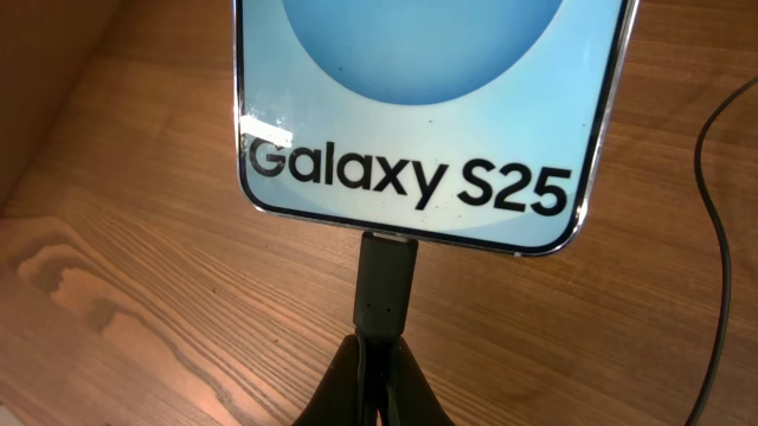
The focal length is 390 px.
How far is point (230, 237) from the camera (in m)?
0.47
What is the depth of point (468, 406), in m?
0.33
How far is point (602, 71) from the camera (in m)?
0.06
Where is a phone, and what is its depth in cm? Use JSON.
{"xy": [422, 107], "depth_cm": 6.6}
